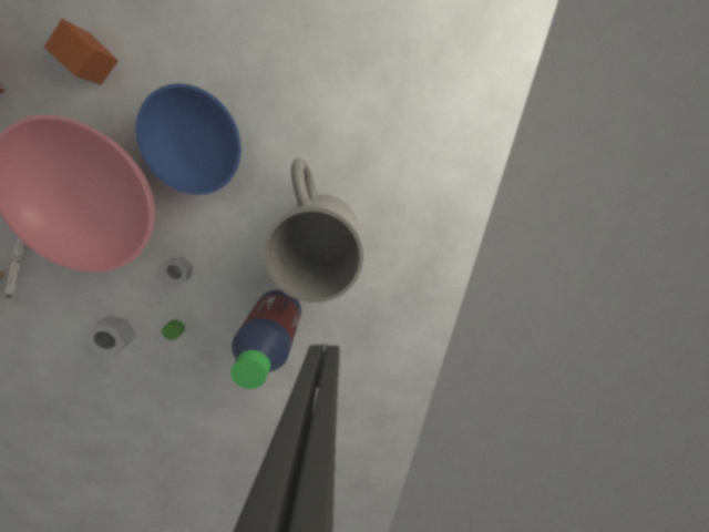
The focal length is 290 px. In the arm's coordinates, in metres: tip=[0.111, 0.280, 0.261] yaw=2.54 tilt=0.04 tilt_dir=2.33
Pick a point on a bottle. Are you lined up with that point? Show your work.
Bottle: pixel (265, 338)
Going straight down, the gripper lands at: (338, 236)
Gap right in the picture: about -0.064 m
Gap up in the picture: about -0.074 m
Picture right, in the arm's axes = (cos(yaw), sin(yaw)) = (cos(2.54), sin(2.54)) = (-0.824, 0.566)
Picture up, in the arm's axes = (-sin(yaw), cos(yaw)) = (-0.566, -0.824)
Move = gap right * picture right + gap up * picture up = -0.064 * (-0.824, 0.566) + (-0.074) * (-0.566, -0.824) = (0.095, 0.025) m
New position = tip + move = (0.111, 0.280) + (0.095, 0.025) = (0.206, 0.305) m
Length of the move = sqrt(0.095^2 + 0.025^2) = 0.098 m
Lined up (within 0.02 m)? 0.098 >= 0.02, so no
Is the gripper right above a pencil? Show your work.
Pencil: pixel (14, 267)
Going straight down, the gripper lands at: (338, 236)
Gap right in the picture: about -0.358 m
Gap up in the picture: about -0.036 m
Picture right, in the arm's axes = (cos(yaw), sin(yaw)) = (cos(2.54), sin(2.54)) = (-0.824, 0.566)
Picture up, in the arm's axes = (-sin(yaw), cos(yaw)) = (-0.566, -0.824)
Move = gap right * picture right + gap up * picture up = -0.358 * (-0.824, 0.566) + (-0.036) * (-0.566, -0.824) = (0.315, -0.173) m
New position = tip + move = (0.111, 0.280) + (0.315, -0.173) = (0.426, 0.107) m
Length of the move = sqrt(0.315^2 + (-0.173)^2) = 0.359 m
Lined up (within 0.02 m)? 0.359 >= 0.02, so no
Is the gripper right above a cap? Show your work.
Cap: pixel (173, 329)
Going straight down, the gripper lands at: (338, 236)
Gap right in the picture: about -0.197 m
Gap up in the picture: about -0.112 m
Picture right, in the arm's axes = (cos(yaw), sin(yaw)) = (cos(2.54), sin(2.54)) = (-0.824, 0.566)
Picture up, in the arm's axes = (-sin(yaw), cos(yaw)) = (-0.566, -0.824)
Move = gap right * picture right + gap up * picture up = -0.197 * (-0.824, 0.566) + (-0.112) * (-0.566, -0.824) = (0.226, -0.019) m
New position = tip + move = (0.111, 0.280) + (0.226, -0.019) = (0.337, 0.261) m
Length of the move = sqrt(0.226^2 + (-0.019)^2) = 0.227 m
Lined up (within 0.02 m)? 0.227 >= 0.02, so no
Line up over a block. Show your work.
Block: pixel (80, 52)
Going straight down, the gripper lands at: (338, 236)
Gap right in the picture: about -0.212 m
Gap up in the picture: about 0.160 m
Picture right, in the arm's axes = (cos(yaw), sin(yaw)) = (cos(2.54), sin(2.54)) = (-0.824, 0.566)
Picture up, in the arm's axes = (-sin(yaw), cos(yaw)) = (-0.566, -0.824)
Move = gap right * picture right + gap up * picture up = -0.212 * (-0.824, 0.566) + 0.160 * (-0.566, -0.824) = (0.084, -0.252) m
New position = tip + move = (0.111, 0.280) + (0.084, -0.252) = (0.195, 0.028) m
Length of the move = sqrt(0.084^2 + (-0.252)^2) = 0.266 m
Lined up to begin with (within 0.02 m)? 0.266 >= 0.02, so no
